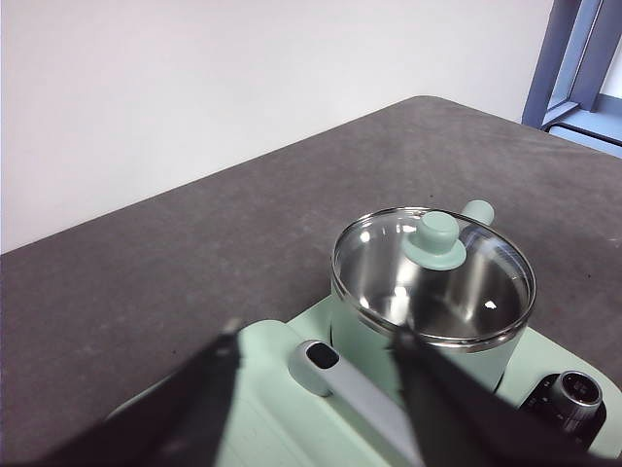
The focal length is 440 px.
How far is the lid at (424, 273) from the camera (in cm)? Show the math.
Actual span ≈ 15.6 cm
Opposite edges: (333, 254), (534, 297)
Span in the image = √((534 - 333)² + (297 - 254)²) = 206 px
Distance = focal length · actual span / span in the image = 440 · 15.6 / 206 = 33.3 cm
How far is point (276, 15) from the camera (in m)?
0.694
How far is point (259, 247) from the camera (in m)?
0.596
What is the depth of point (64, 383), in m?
0.428
